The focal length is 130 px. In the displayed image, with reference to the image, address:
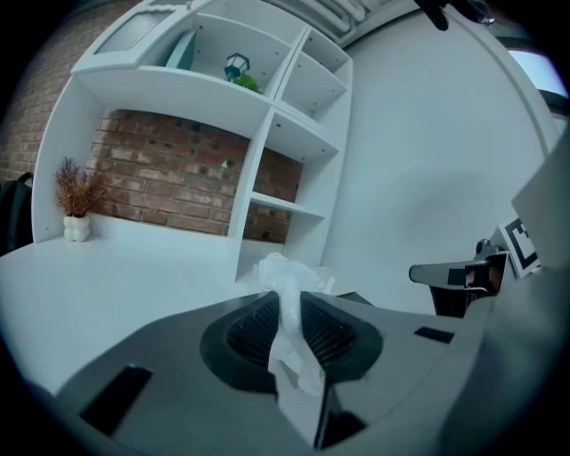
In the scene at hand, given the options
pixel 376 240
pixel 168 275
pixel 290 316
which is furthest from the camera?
pixel 376 240

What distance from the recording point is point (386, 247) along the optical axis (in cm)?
42.8

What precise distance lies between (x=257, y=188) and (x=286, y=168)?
0.191 meters

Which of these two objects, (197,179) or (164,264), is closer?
(164,264)

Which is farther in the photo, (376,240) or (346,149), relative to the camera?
(346,149)

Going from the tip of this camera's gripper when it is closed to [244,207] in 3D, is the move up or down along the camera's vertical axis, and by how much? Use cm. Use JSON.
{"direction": "up", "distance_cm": 9.9}

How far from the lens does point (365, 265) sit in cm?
48.7

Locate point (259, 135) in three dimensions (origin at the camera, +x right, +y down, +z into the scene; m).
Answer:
(-0.069, -0.238, 0.311)

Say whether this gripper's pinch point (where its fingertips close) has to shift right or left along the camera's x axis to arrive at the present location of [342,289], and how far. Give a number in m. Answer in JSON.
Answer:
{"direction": "right", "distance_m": 0.131}

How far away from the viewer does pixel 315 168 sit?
0.526 metres

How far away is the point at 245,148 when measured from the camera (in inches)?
22.07

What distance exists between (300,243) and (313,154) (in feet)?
1.192

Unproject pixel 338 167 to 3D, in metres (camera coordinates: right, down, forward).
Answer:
(0.186, -0.207, 0.435)

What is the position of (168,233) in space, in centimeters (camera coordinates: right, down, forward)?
(-43.5, 2.8, 40.6)

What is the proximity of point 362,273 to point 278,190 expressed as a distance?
1.813 feet

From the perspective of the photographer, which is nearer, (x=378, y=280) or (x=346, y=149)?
(x=378, y=280)

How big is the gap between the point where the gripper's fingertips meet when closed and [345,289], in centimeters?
26.6

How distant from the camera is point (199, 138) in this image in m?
0.455

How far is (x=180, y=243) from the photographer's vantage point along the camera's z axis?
1.409ft

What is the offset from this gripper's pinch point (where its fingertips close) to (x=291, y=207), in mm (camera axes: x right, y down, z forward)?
(8, -106, 271)

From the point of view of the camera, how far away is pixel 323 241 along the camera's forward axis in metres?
0.454

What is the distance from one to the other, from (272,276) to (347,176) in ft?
2.204

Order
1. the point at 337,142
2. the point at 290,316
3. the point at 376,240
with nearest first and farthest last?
1. the point at 290,316
2. the point at 337,142
3. the point at 376,240

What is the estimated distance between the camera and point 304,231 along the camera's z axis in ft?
1.731

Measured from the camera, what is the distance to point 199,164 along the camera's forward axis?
1.580 feet

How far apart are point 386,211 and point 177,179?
84.4cm

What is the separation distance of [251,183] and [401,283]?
56.7 cm
